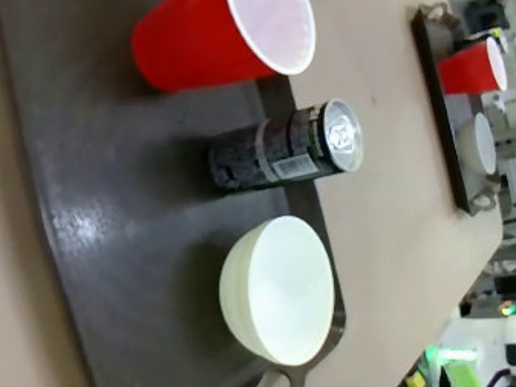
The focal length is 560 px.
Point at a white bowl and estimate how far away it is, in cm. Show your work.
Position in the image: (277, 279)
Edges: (276, 217), (276, 361)
Apparent size = 361 − 217 = 144 px
Actual size ≈ 10.4 cm
Depth = focal length × actual size / apparent size = 560 × 10.4 / 144 = 40.4 cm
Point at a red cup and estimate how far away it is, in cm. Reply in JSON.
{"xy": [238, 25], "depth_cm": 32.4}
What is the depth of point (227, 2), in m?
0.321
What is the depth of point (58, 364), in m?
0.304
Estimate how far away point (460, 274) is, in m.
0.919
